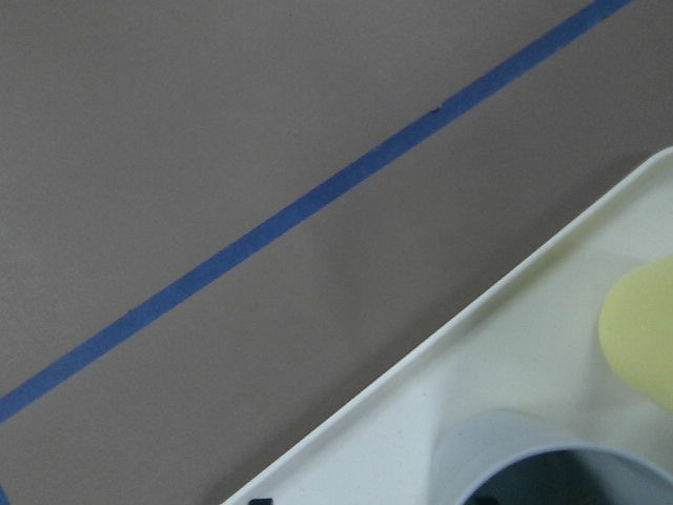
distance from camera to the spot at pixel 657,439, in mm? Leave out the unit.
202

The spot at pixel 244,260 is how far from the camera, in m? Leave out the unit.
0.223

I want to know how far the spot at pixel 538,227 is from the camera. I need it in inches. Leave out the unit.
8.4

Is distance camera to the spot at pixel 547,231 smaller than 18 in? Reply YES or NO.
YES

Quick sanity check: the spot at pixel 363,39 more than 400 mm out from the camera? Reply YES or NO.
NO

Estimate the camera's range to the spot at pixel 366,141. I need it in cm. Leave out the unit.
22.4

